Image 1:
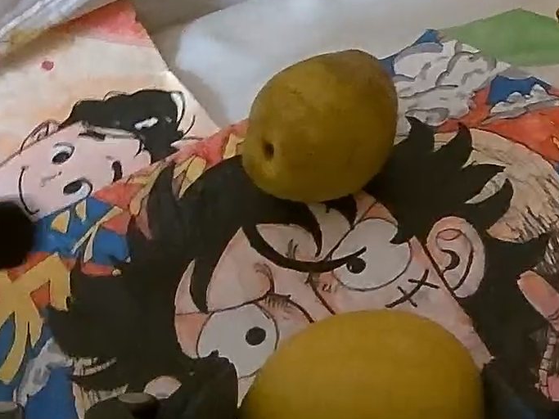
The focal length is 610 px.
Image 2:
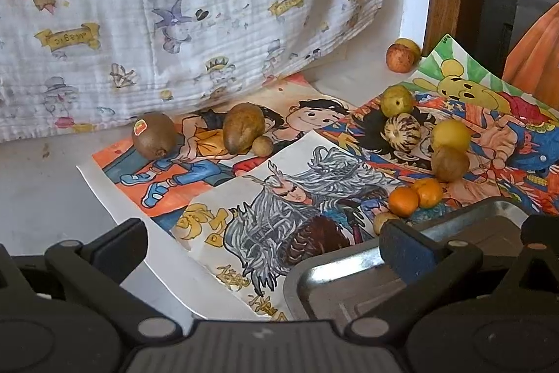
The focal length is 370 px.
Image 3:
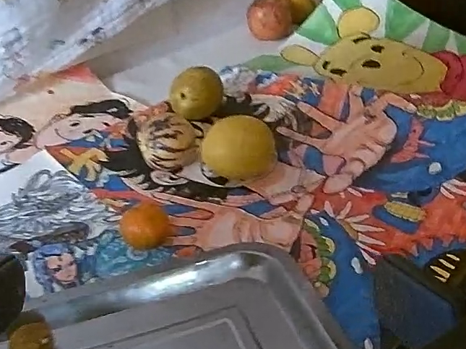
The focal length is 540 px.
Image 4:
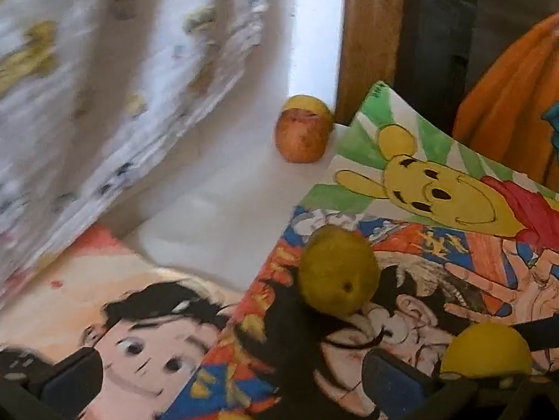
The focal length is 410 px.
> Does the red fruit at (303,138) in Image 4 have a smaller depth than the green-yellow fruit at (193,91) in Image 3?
yes
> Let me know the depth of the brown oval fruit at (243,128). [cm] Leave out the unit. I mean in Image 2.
44.7
